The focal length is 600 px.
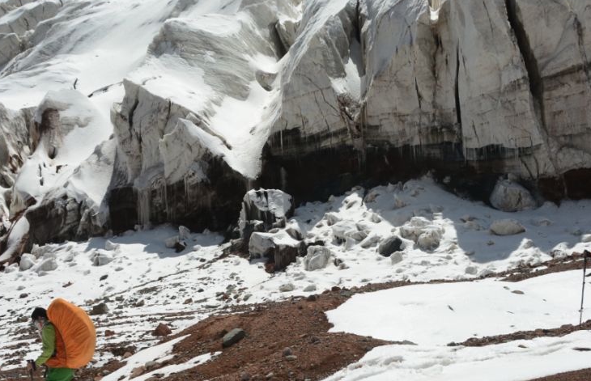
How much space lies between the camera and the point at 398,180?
25.2 m

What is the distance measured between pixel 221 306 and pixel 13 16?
178 ft

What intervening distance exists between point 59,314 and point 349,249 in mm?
15064

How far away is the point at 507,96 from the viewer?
22.3m

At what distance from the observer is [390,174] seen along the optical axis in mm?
25675

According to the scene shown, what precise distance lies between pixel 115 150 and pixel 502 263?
22.9 m

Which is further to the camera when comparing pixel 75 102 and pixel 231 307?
pixel 75 102

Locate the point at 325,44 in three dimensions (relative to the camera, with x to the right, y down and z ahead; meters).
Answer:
(1.44, -6.83, 28.39)

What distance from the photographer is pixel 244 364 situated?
10.4m

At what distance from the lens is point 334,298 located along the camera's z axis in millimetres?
13592

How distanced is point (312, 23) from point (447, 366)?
991 inches

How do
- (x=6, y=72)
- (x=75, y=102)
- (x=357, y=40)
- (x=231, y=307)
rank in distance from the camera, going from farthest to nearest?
(x=6, y=72) > (x=75, y=102) > (x=357, y=40) > (x=231, y=307)

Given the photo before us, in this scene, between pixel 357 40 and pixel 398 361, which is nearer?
pixel 398 361

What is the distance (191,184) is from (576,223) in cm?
1710

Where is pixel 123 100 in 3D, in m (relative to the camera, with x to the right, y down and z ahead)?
(-9.06, -4.72, 32.41)

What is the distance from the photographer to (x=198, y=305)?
1939cm

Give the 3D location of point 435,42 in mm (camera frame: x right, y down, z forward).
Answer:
(5912, -6211, 25278)

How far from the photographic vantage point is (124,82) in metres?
32.1

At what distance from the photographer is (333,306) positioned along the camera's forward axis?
1288cm

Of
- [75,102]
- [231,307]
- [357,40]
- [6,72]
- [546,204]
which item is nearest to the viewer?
[231,307]

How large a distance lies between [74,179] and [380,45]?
17.8 m

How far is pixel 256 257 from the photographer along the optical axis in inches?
913

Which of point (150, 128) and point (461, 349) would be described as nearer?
point (461, 349)
